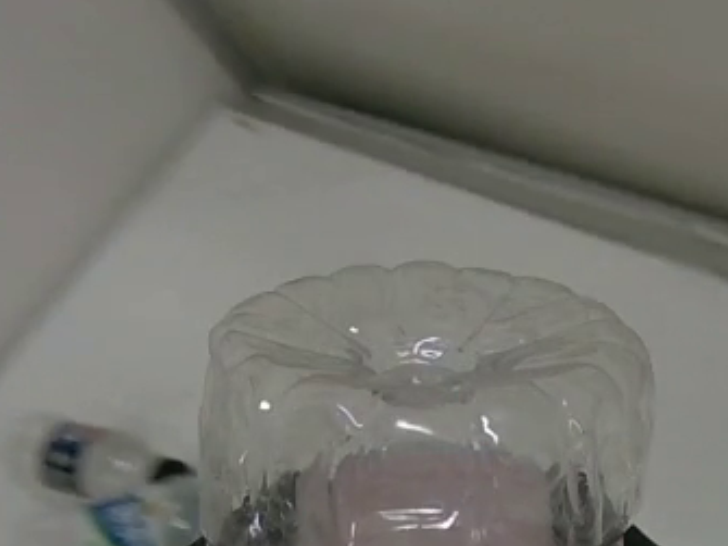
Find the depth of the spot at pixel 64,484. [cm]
around 66.0cm
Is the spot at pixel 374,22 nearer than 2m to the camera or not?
yep
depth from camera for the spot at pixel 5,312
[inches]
around 34.1in
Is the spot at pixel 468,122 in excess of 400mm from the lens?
yep
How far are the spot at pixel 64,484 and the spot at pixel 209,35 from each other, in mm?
around 487mm
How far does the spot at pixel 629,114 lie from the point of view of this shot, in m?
around 0.574m
